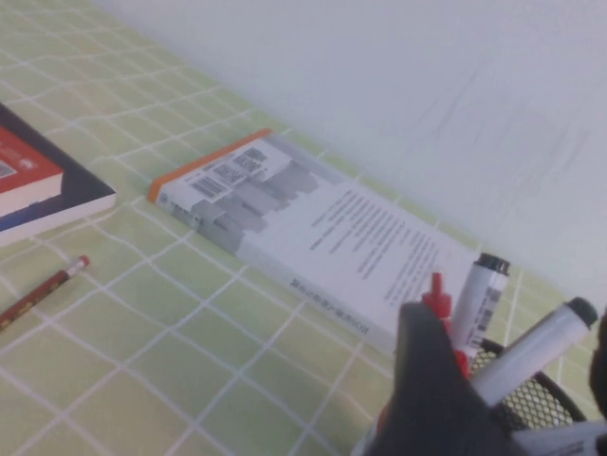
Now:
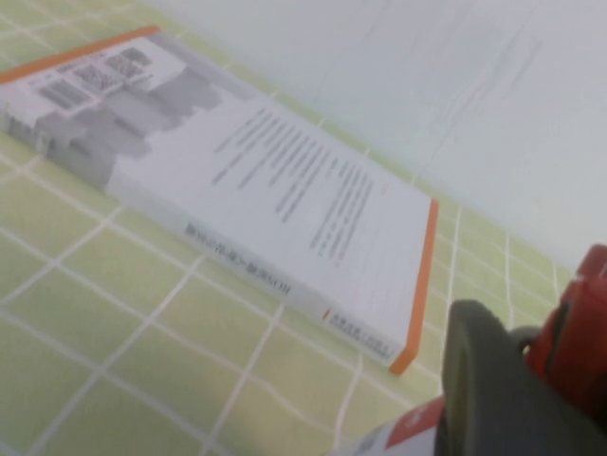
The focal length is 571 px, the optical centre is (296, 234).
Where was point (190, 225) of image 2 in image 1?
[294, 280]
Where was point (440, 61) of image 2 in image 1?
[499, 148]
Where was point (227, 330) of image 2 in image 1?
[321, 356]
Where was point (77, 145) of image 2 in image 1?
[218, 223]
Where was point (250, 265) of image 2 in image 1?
[338, 311]
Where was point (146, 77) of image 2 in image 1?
[262, 170]
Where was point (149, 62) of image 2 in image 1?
[264, 158]
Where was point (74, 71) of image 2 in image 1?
[213, 169]
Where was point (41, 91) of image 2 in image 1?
[193, 185]
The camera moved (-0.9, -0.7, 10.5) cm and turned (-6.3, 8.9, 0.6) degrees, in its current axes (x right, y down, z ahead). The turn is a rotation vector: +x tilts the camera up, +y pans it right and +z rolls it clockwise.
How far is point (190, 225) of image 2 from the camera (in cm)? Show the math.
Match in image 1: (294, 280)
Lens distortion: small
With the camera's turn undone = (294, 280) rotated by (6.3, -8.9, -0.6) degrees = (205, 218)
Parallax in x = 205 − 190 = 15 px
Pixels from centre = 205 − 296 = -91 px
Depth = (focal length × move right − pixels from centre × move ahead) ÷ parallax = (571 × (-0.9) − (-91) × 10.5) ÷ 15 = (-513.9 − (-955.5)) ÷ 15 = 441.6 ÷ 15 = 29.4 cm
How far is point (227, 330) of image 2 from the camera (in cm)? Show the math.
Match in image 1: (321, 356)
Lens distortion: small
With the camera's turn undone = (321, 356) rotated by (6.3, -8.9, -0.6) degrees = (233, 292)
Parallax in y = 292 − 330 = -38 px
Pixels from centre = 292 − 234 = 58 px
Depth = (focal length × move down − pixels from centre × move ahead) ÷ parallax = (571 × (-0.7) − 58 × 10.5) ÷ (-38) = (-399.7 − 609) ÷ (-38) = -1008.7 ÷ (-38) = 26.5 cm
